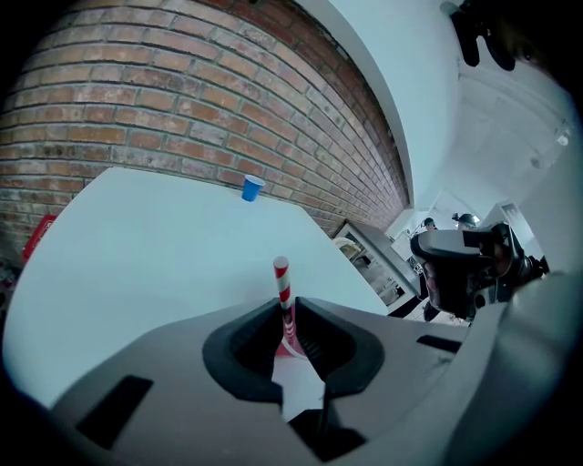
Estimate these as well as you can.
the small blue cup at (x=252, y=188) distance from lens:
18.2 inches.
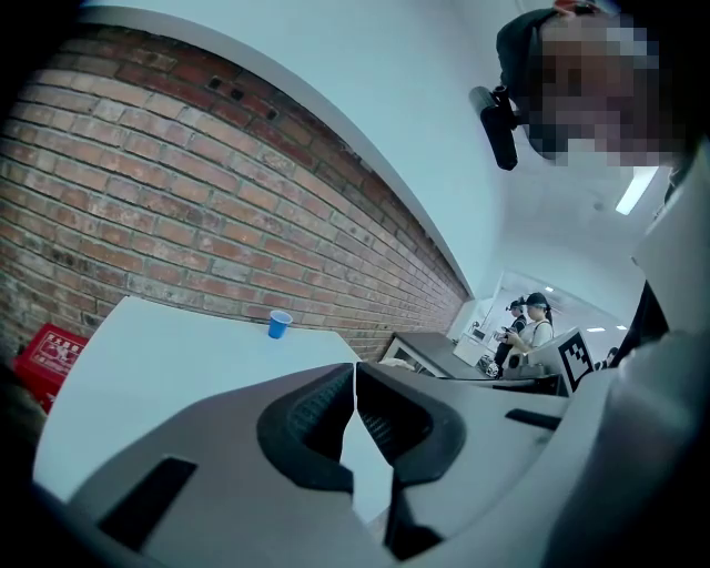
the spot at pixel (x=225, y=210) distance from lens:
15.3 inches.
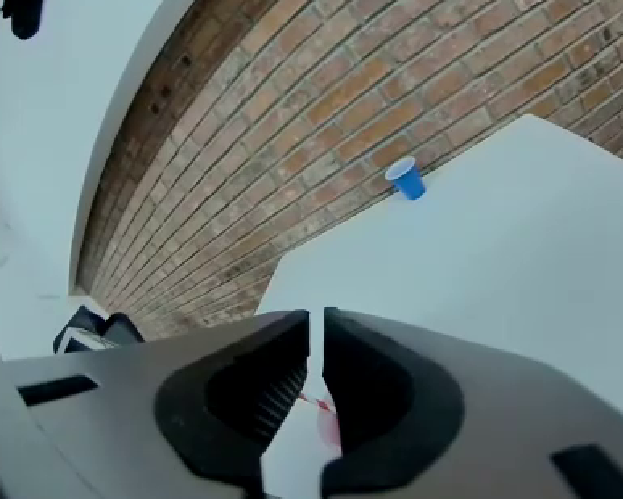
the brick wall at (x=440, y=15) distance from lens:
12.7 inches.
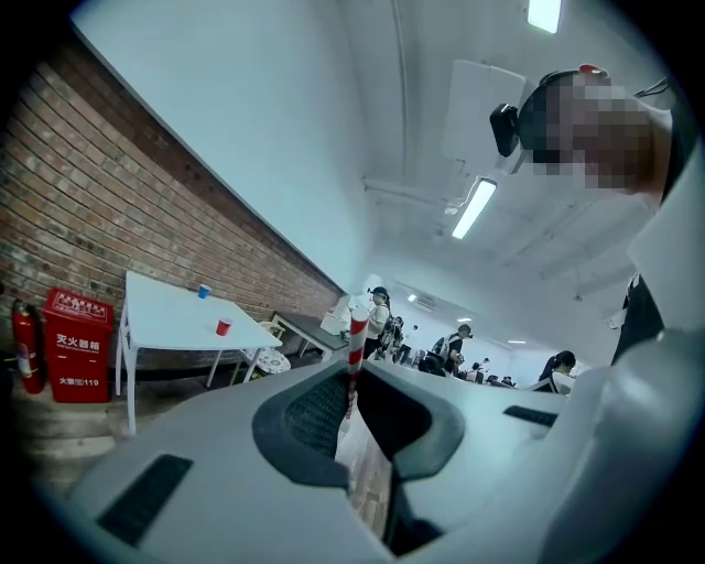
the straw at (x=356, y=340) distance from lens:
3.3 inches.
